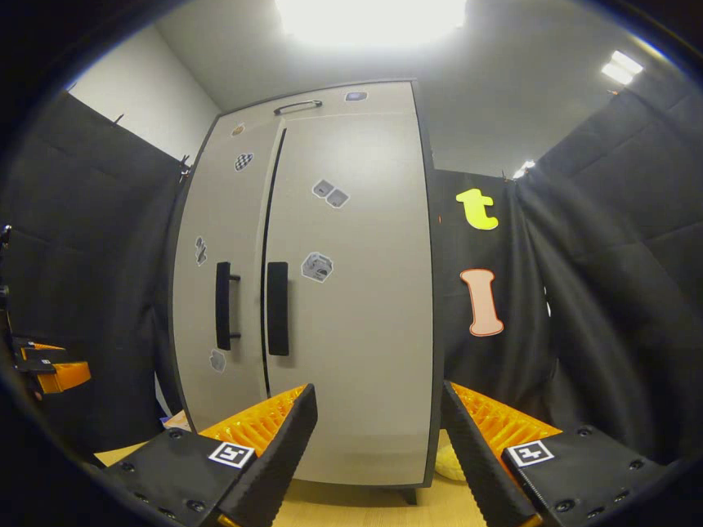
In terms of distance to the camera, between pixel (396, 265) and pixel (549, 153) the larger belongs to pixel (549, 153).
In terms of distance to the camera, between pixel (537, 256) and pixel (466, 194) the larger belongs to pixel (466, 194).
In terms of distance to the camera, between pixel (568, 283) and pixel (508, 288) the larger belongs to pixel (508, 288).
The z-distance from the camera to pixel (182, 238) is 46 cm.
Straight-line distance, pixel (537, 256) to pixel (568, 283): 24 cm.
The distance from pixel (396, 265) to pixel (549, 153) is 115 cm.
